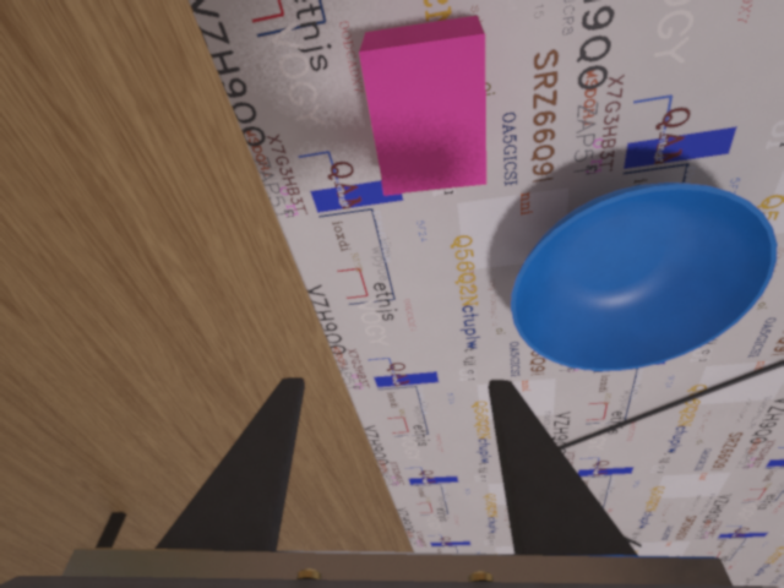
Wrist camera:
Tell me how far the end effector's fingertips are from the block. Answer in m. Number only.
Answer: 0.145
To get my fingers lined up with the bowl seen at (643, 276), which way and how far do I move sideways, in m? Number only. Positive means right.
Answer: 0.172
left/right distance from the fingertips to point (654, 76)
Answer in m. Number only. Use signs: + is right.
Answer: 0.134
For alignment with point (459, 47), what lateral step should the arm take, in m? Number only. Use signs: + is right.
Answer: 0.027
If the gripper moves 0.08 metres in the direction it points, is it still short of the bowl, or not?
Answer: Yes.
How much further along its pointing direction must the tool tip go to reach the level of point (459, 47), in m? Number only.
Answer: 0.141
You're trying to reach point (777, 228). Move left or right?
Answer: right
